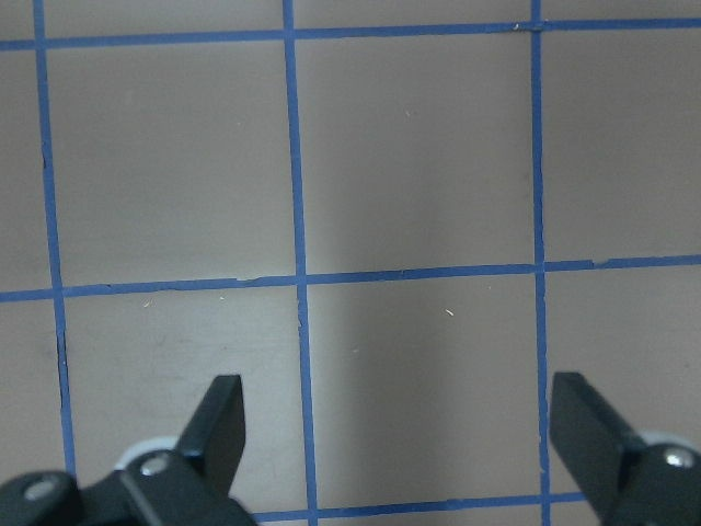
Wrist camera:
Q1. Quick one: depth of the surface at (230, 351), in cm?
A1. ~51.2cm

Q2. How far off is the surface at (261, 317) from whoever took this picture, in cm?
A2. ~51.1cm

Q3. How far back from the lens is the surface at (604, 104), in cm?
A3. ~50.9cm

